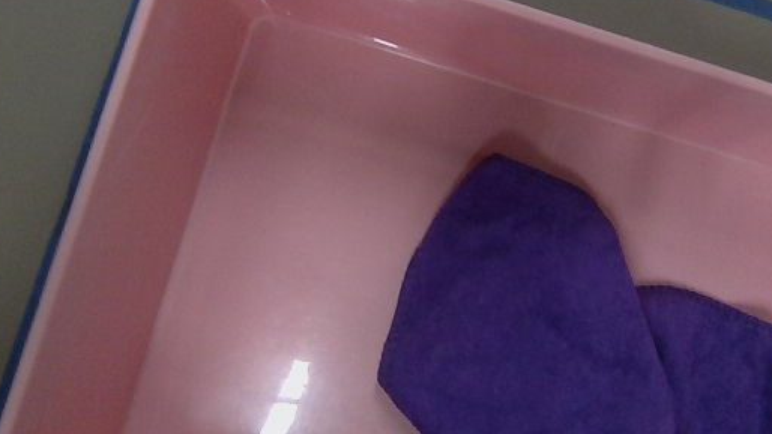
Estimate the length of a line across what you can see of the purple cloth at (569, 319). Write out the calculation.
Physical size ≈ 17.3 cm
Edge pixels: (394, 319), (757, 319)
Apparent size = 757 − 394 = 363 px
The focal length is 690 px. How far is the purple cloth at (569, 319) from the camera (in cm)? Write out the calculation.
Depth = focal length × physical size / apparent size = 690 × 17.3 / 363 = 32.9 cm
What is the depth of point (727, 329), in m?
0.33
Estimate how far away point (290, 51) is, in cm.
32.6
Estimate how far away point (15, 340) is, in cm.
30.9
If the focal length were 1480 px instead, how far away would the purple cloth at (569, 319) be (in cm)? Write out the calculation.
Depth = focal length × physical size / apparent size = 1480 × 17.3 / 363 = 70.5 cm
